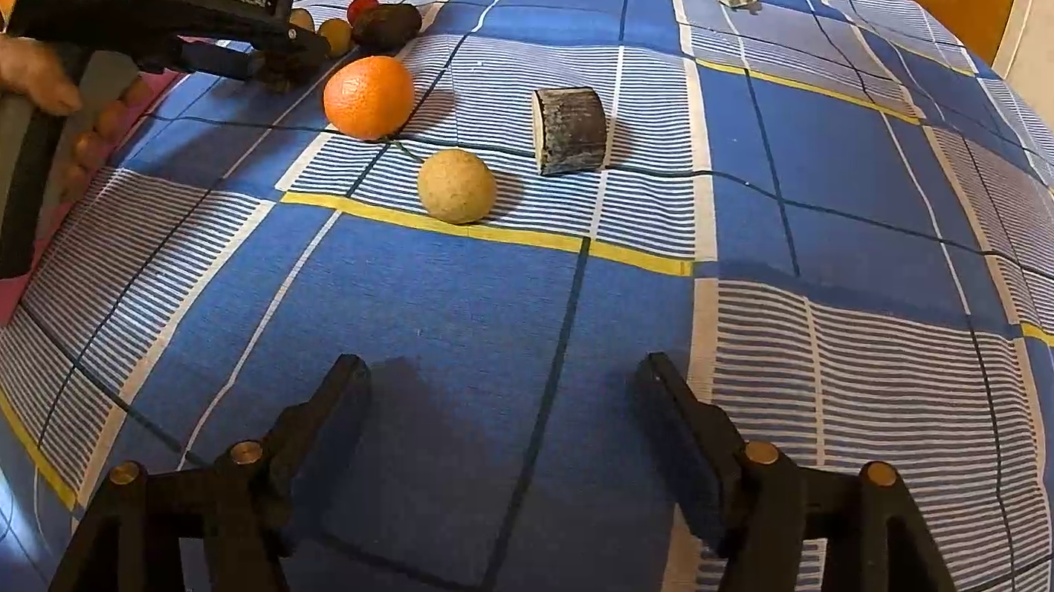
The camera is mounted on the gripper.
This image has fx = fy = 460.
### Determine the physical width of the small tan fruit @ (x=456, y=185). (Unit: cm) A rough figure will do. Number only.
3

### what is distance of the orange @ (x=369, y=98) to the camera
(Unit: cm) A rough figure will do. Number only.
18

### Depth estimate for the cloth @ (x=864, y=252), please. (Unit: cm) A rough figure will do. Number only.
14

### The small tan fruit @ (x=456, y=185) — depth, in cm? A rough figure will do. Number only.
15

